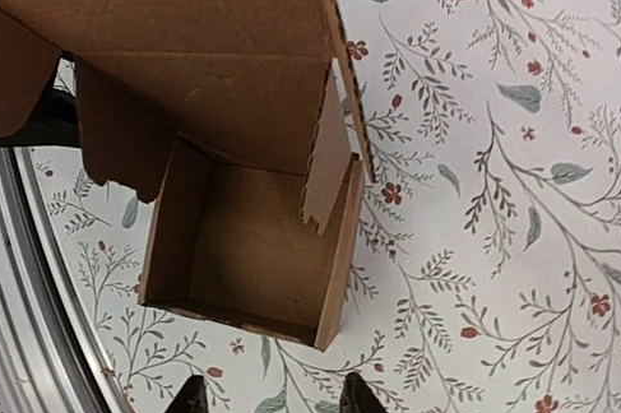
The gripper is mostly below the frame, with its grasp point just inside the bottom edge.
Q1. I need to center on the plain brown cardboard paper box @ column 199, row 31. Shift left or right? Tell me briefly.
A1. Should be left.

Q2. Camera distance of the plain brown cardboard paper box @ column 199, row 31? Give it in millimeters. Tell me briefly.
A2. Estimated at 116 mm.

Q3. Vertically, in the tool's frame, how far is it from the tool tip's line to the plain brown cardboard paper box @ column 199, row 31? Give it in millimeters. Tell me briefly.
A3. 73 mm up in the wrist view.

